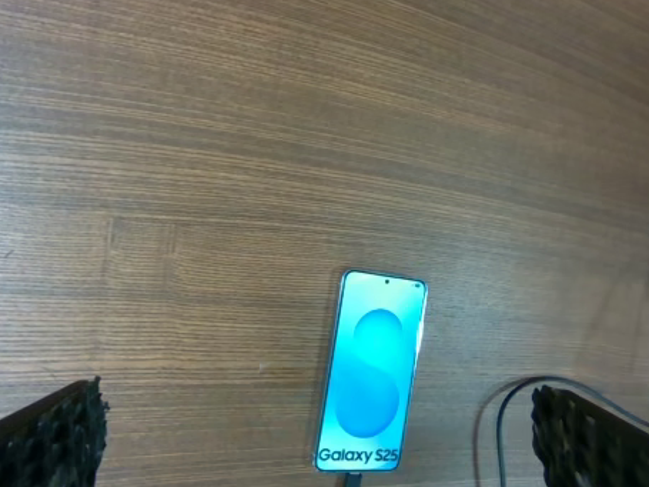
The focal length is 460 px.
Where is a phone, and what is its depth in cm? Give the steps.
Location: (382, 299)
Edge pixels: (356, 470), (386, 275)
Size in pixels = √((386 - 356)² + (470 - 275)²) = 197 px
True size ≈ 14.5 cm
Distance from the camera = focal length · true size / size in pixels = 460 · 14.5 / 197 = 33.9 cm
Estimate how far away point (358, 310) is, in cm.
33.7
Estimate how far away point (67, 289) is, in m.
0.276
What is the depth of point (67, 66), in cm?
27.5
